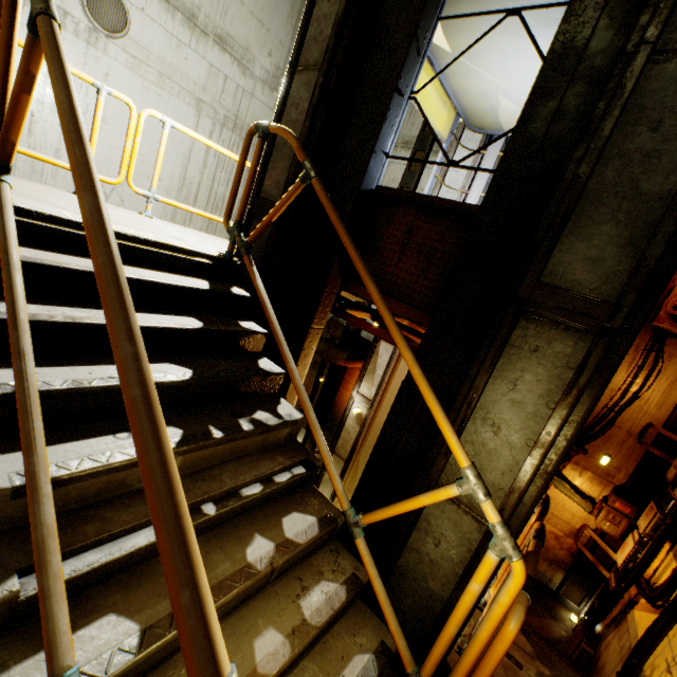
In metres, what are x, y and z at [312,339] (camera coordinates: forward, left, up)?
(3.92, 0.30, -0.01)

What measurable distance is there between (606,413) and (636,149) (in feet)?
22.9

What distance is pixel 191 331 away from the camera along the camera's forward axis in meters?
2.68

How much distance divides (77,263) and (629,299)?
349 centimetres

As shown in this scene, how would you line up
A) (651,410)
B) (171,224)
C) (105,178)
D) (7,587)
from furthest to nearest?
(651,410)
(171,224)
(105,178)
(7,587)

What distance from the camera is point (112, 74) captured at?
695cm

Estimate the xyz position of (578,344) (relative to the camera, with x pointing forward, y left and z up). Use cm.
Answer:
(208, -147, -4)

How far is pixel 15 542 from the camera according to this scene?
4.89 feet

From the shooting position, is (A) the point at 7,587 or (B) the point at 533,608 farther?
(B) the point at 533,608

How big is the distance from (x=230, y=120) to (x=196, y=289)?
8.25m

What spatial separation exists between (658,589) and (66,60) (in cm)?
795

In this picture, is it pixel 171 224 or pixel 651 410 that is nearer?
pixel 171 224

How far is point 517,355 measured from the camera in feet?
7.47

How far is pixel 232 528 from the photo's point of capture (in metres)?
2.23

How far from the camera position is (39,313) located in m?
2.00

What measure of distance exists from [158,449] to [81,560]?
4.24ft

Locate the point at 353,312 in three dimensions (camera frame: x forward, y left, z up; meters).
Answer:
(4.82, -0.22, 0.37)

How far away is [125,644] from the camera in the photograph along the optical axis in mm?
1485

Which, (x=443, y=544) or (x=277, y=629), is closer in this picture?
(x=277, y=629)

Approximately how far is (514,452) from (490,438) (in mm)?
166

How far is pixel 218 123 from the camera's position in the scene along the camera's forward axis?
8820 millimetres

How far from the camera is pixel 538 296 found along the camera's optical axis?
217 centimetres

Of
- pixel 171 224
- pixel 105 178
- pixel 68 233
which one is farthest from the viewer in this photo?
pixel 171 224
